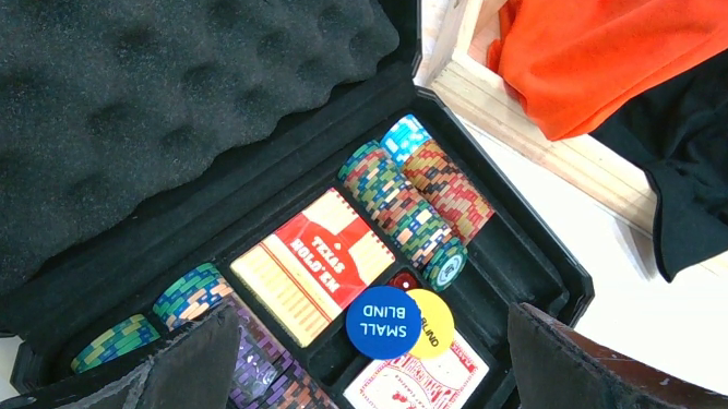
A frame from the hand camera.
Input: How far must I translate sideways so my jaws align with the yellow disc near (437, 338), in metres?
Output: I'd say 0.043 metres right.
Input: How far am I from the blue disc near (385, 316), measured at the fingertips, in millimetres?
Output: It measures 155 millimetres.
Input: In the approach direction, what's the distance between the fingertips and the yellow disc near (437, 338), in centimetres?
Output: 7.9 centimetres along the approach axis.
